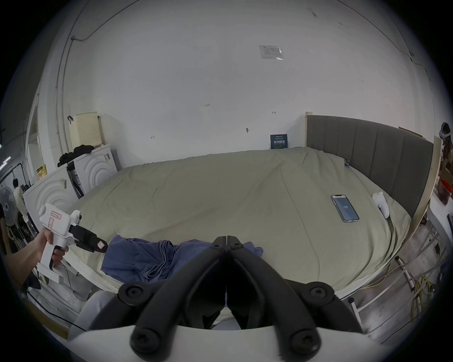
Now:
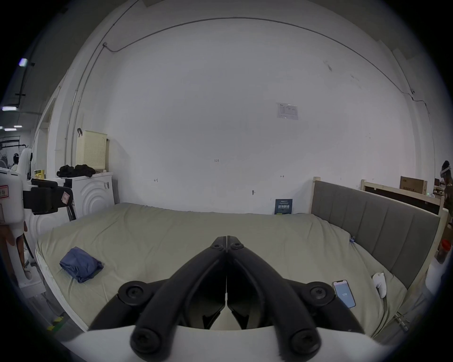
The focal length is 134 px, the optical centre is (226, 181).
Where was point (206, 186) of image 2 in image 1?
[201, 131]
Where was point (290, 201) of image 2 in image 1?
[285, 136]
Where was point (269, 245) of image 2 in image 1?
[266, 168]
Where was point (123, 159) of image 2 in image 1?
[117, 128]
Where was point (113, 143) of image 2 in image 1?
[105, 117]
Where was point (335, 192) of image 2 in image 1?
[326, 122]
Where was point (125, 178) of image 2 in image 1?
[123, 144]
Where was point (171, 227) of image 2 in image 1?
[173, 170]
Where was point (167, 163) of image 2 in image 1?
[160, 118]
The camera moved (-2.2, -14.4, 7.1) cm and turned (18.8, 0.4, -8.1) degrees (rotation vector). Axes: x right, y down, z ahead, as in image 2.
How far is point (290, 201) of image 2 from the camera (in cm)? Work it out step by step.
In image 1: (285, 136)
Lens distortion: too large to triangulate
Depth by eye: about 120.6 cm
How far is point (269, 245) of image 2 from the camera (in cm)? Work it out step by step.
In image 1: (266, 168)
Lens distortion: too large to triangulate
Depth by eye: about 64.8 cm
